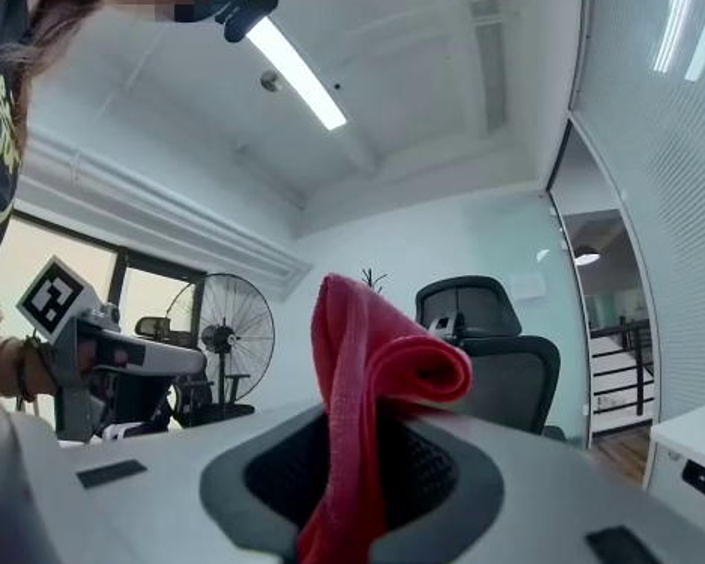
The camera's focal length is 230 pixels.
Input: How far is the spot at (271,191) from where the picture was taken?
Output: approximately 2.98 metres
Input: Next: the spot at (196,163) or the spot at (531,316), which is closer to the camera?
Output: the spot at (531,316)
Input: How far is the red cloth near (388,354) from where the picture was taken?
Output: approximately 0.09 metres
Input: How far is the spot at (271,208) from me, looking through this camera?
Output: approximately 2.96 metres
